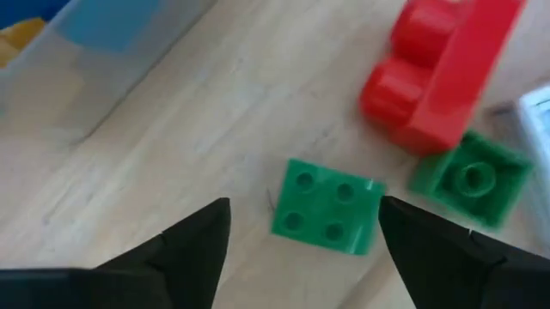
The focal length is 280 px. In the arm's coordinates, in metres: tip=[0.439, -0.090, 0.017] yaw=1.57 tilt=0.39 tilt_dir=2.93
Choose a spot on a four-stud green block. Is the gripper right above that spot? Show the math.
Four-stud green block: pixel (327, 206)
Where the gripper would land: (302, 205)
Error right in the image ≈ 0.010 m
Error up in the image ≈ -0.001 m
Image right, in the arm's axes = (cos(yaw), sin(yaw)) = (cos(1.57), sin(1.57)) = (0.001, 1.000)
Image up, in the arm's axes = (-sin(yaw), cos(yaw)) = (-1.000, 0.001)
Move = error right × image right + error up × image up = 0.010 × (0.001, 1.000) + (-0.001) × (-1.000, 0.001) = (0.001, 0.010) m
Goal = tip + move = (0.439, -0.090) + (0.001, 0.010) = (0.440, -0.080) m
Distance to move = √(0.001² + 0.010²) = 0.010 m
Lined up (within 0.02 m)? 0.010 < 0.02, so yes
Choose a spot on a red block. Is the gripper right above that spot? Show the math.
Red block: pixel (434, 73)
Where the gripper would land: (302, 205)
Error right in the image ≈ 0.044 m
Error up in the image ≈ 0.048 m
Image right, in the arm's axes = (cos(yaw), sin(yaw)) = (cos(1.57), sin(1.57)) = (0.001, 1.000)
Image up, in the arm's axes = (-sin(yaw), cos(yaw)) = (-1.000, 0.001)
Move = error right × image right + error up × image up = 0.044 × (0.001, 1.000) + 0.048 × (-1.000, 0.001) = (-0.048, 0.044) m
Goal = tip + move = (0.439, -0.090) + (-0.048, 0.044) = (0.391, -0.046) m
Distance to move = √((-0.048)² + 0.044²) = 0.065 m
Lined up (within 0.02 m)? 0.065 ≥ 0.02, so no
